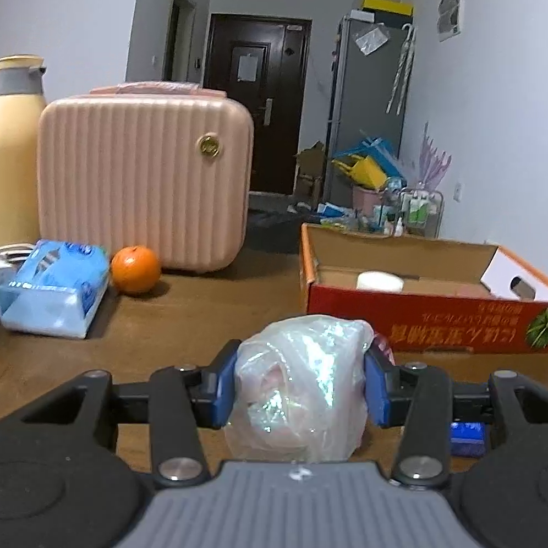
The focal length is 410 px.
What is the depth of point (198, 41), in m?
4.097
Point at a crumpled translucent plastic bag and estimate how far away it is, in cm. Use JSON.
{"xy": [301, 387], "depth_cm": 12.0}
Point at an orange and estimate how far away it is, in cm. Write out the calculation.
Location: (134, 268)
Endpoints: (133, 245), (138, 296)
Span in pixels = √((138 − 133)² + (296 − 245)²) = 51 px
Physical span ≈ 6.2 cm
Distance from the camera = focal length × physical span ÷ span in pixels = 410 × 6.2 ÷ 51 = 49.8 cm
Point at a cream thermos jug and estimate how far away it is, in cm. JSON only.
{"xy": [10, 156], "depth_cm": 48.8}
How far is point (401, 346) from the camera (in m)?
0.421
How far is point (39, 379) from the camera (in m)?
0.294
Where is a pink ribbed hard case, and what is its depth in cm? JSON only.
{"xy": [145, 186], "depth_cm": 50.5}
